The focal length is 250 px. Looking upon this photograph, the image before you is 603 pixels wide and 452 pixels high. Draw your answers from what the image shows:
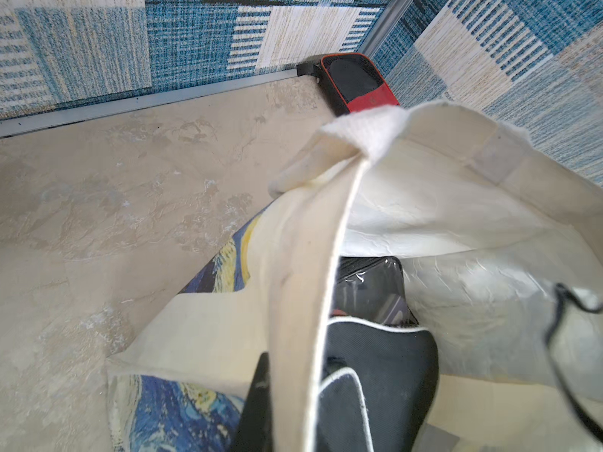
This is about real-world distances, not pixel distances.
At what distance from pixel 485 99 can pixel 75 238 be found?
754mm

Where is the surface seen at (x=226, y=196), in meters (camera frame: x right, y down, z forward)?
(-0.110, -0.040, 0.355)

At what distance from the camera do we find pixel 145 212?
0.299 m

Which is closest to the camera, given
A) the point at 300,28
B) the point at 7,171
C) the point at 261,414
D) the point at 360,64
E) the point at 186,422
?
the point at 261,414

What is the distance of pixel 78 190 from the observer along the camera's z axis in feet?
0.898

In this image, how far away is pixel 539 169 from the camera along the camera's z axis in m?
0.187

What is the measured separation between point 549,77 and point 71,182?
2.523ft

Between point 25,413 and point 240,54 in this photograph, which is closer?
point 25,413

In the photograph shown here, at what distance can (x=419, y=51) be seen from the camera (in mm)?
623

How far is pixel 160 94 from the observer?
0.365 meters

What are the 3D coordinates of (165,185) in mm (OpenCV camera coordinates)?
(-182, -50, 321)

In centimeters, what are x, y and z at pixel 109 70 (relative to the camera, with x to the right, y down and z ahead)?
(-26.5, -20.1, 32.0)

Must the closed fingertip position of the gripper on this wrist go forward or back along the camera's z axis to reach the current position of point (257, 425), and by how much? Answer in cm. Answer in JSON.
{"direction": "back", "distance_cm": 3.1}

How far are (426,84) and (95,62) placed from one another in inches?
26.66

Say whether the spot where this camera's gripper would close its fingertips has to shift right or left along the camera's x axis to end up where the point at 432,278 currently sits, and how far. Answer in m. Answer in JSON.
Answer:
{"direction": "right", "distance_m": 0.147}

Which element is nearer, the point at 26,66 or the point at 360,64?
the point at 26,66

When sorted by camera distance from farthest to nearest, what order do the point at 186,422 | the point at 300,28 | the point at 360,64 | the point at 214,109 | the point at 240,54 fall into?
the point at 360,64
the point at 300,28
the point at 240,54
the point at 214,109
the point at 186,422

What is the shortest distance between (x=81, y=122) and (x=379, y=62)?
698 millimetres

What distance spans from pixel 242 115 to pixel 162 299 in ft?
0.973

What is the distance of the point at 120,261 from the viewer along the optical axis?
0.886ft

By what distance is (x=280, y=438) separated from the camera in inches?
2.43

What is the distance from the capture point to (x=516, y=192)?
7.89 inches

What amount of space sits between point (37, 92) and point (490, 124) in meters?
0.474

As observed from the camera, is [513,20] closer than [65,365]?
No

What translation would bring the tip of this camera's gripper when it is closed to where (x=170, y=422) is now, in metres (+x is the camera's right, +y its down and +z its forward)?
(-0.069, 0.060, 0.049)

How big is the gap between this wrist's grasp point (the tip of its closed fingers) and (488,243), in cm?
23.3

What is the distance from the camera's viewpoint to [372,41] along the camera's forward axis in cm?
66.2
